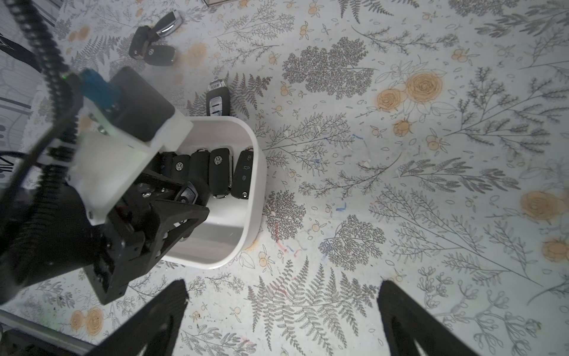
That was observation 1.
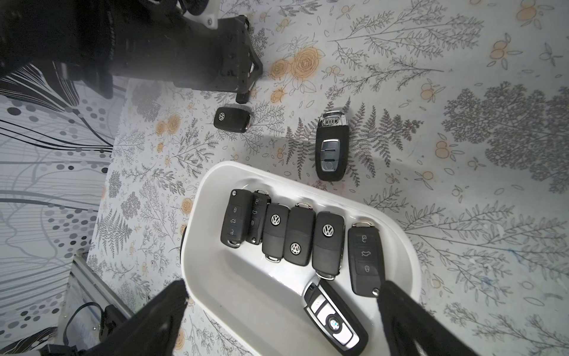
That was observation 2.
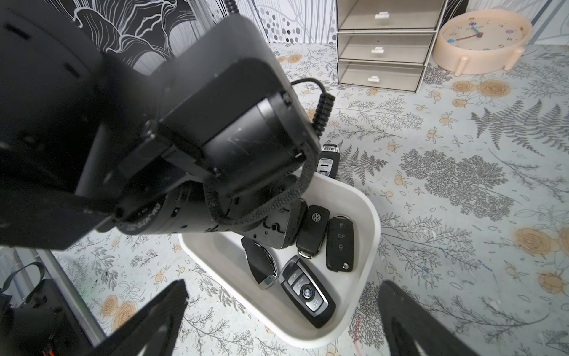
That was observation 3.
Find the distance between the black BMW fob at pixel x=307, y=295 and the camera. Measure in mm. 235
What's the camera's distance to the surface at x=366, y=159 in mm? 326
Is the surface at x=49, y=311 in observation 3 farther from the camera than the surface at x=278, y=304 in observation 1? yes
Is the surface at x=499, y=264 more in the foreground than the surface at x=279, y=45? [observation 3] yes
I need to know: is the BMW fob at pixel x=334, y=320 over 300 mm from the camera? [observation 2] no
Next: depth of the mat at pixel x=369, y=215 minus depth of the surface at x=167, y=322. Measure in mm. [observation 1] 156
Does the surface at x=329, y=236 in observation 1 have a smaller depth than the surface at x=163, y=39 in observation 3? yes
